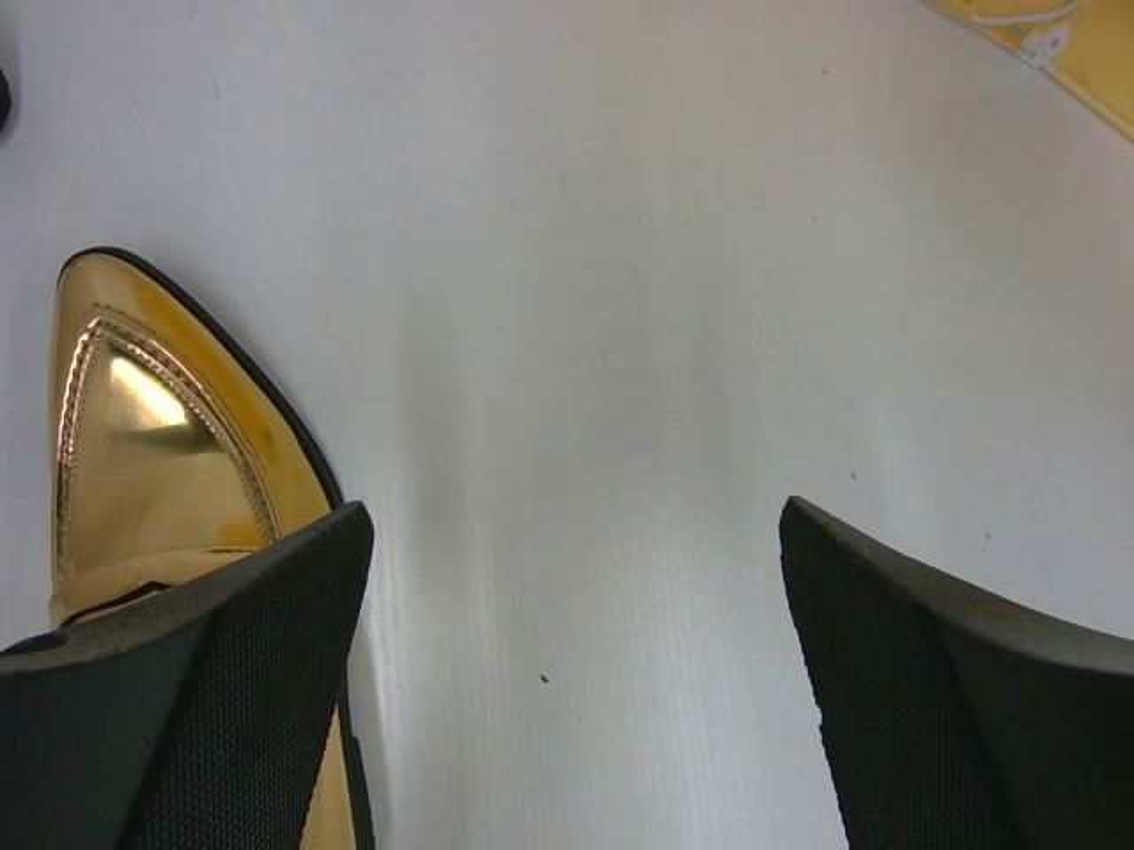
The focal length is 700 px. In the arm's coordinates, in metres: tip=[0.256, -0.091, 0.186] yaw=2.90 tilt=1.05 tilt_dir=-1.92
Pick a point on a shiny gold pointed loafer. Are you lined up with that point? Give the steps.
Shiny gold pointed loafer: pixel (186, 464)
Spot straight below the gripper: (505, 527)
Gap right in the image: about -0.121 m
Gap up in the image: about 0.023 m
Image right, in the arm's axes = (cos(yaw), sin(yaw)) = (cos(2.90), sin(2.90)) = (-0.971, 0.239)
Image up, in the arm's axes = (-sin(yaw), cos(yaw)) = (-0.239, -0.971)
Move = gap right * image right + gap up * image up = -0.121 * (-0.971, 0.239) + 0.023 * (-0.239, -0.971) = (0.112, -0.051) m
New position = tip + move = (0.256, -0.091) + (0.112, -0.051) = (0.368, -0.142) m
Length of the move = sqrt(0.112^2 + (-0.051)^2) = 0.123 m
Lined up (within 0.02 m)? 0.123 >= 0.02, so no
